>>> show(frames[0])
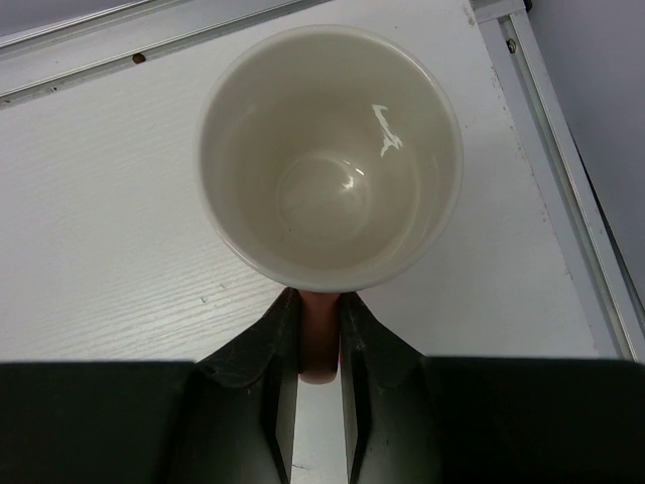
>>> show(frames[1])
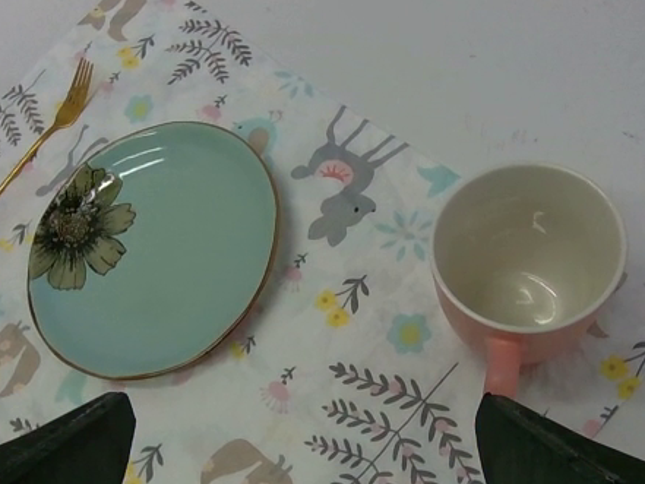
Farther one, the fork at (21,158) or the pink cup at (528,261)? The fork
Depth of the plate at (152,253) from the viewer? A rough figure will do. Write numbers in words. Forty-two centimetres
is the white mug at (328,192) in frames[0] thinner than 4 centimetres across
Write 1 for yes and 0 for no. 0
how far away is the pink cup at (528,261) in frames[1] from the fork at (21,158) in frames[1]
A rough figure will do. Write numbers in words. Forty-two centimetres
